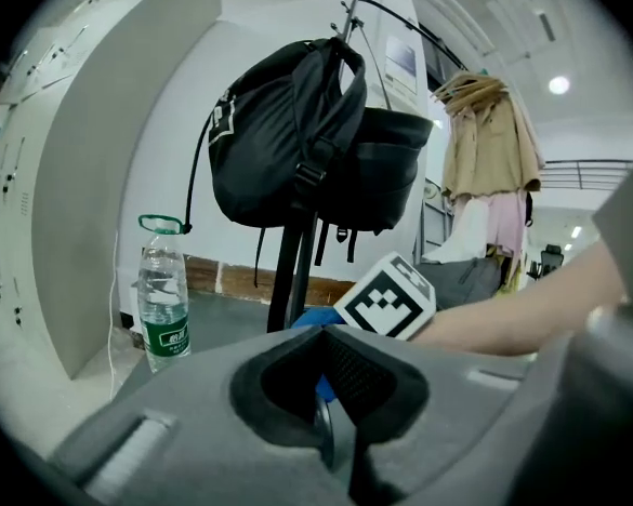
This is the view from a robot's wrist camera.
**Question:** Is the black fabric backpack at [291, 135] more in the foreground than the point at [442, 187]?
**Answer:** yes

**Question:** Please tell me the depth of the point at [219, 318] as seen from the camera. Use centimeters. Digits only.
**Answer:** 49.7

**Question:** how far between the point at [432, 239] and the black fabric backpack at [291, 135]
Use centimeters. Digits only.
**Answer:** 155.3

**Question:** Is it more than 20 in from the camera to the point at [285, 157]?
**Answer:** no

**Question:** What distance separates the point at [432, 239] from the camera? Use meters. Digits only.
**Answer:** 1.295

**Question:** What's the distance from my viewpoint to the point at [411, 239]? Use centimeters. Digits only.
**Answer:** 93.7

